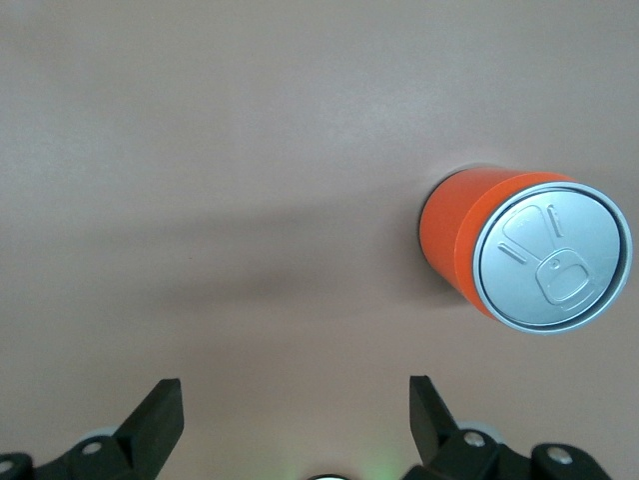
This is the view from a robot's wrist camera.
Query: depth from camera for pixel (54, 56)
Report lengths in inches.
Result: ~21.6 in
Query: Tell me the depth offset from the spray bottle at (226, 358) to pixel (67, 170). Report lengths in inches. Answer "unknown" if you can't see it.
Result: unknown
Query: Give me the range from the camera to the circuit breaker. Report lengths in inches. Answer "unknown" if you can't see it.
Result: unknown
